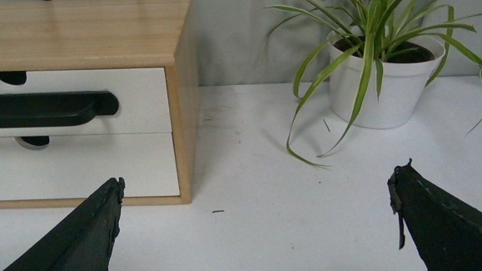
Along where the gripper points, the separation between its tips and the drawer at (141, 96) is 0.226 m.
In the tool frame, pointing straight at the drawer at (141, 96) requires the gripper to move down.
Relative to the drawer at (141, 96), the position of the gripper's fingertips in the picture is lower.
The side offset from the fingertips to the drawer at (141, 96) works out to 0.086 m left.
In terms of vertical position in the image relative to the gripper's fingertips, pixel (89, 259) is further down.
